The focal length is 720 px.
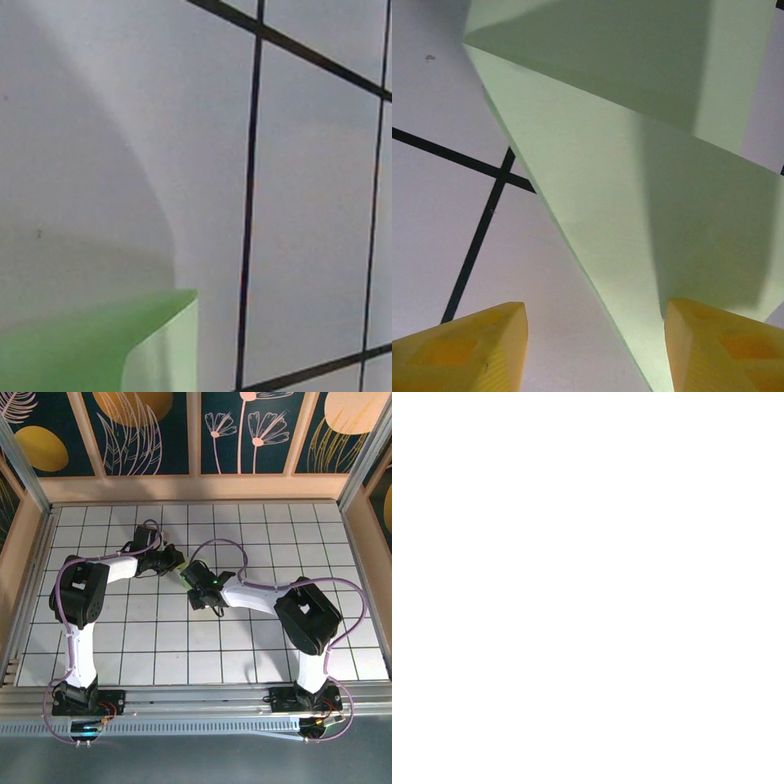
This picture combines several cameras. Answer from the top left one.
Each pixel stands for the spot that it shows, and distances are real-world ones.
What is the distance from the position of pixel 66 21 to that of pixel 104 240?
0.143 ft

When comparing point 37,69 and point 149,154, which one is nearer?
point 37,69

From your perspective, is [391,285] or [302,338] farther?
[391,285]

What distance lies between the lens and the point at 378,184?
0.949 ft

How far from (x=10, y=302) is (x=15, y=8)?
52mm

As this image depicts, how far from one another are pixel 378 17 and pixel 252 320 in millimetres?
133

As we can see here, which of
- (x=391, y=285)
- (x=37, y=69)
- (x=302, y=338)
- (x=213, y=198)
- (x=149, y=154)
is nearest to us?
(x=37, y=69)

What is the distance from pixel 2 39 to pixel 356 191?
17.2 cm

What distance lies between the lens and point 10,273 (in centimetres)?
12.5

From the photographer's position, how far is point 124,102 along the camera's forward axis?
6.05 inches

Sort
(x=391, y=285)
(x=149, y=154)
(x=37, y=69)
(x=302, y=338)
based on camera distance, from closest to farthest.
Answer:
(x=37, y=69)
(x=149, y=154)
(x=302, y=338)
(x=391, y=285)

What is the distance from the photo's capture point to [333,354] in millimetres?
257

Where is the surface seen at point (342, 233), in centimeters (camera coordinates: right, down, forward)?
(5.0, 1.4, 25.9)

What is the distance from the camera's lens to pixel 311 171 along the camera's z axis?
0.236m

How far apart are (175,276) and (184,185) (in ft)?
0.071

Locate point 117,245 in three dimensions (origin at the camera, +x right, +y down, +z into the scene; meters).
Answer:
(-0.017, 0.011, 0.152)

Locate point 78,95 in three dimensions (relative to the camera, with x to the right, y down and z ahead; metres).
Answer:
(-0.023, -0.019, 0.141)

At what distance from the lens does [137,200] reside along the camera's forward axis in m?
0.158

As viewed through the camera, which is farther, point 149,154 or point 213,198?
point 213,198

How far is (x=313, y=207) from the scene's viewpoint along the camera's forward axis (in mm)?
237

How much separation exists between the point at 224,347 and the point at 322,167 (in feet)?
0.256

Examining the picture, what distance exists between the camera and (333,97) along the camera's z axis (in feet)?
0.813

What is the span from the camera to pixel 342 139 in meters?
0.255
